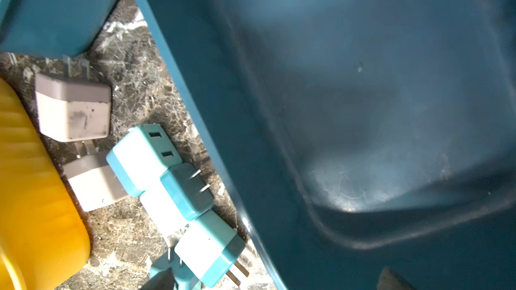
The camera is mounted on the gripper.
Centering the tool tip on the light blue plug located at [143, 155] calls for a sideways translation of 103 mm left.
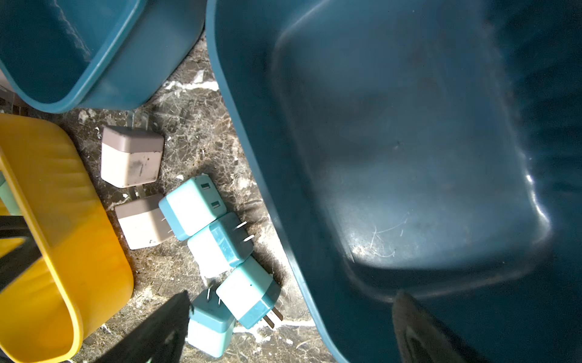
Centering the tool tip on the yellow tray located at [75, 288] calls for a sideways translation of 194 mm left.
